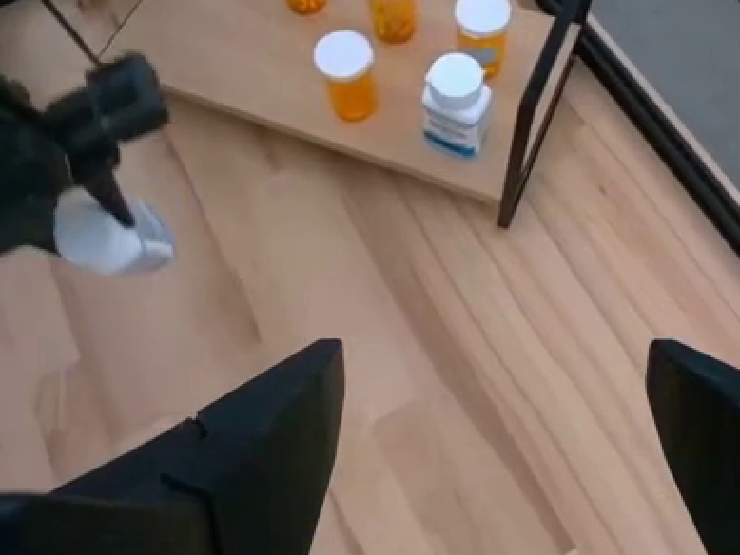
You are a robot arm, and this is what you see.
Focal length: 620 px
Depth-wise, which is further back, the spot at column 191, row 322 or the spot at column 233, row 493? The spot at column 191, row 322.
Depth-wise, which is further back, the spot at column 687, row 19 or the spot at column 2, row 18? The spot at column 687, row 19.
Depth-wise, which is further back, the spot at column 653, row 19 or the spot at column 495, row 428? The spot at column 653, row 19.
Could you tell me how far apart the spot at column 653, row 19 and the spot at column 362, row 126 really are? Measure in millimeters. 1452 millimeters.
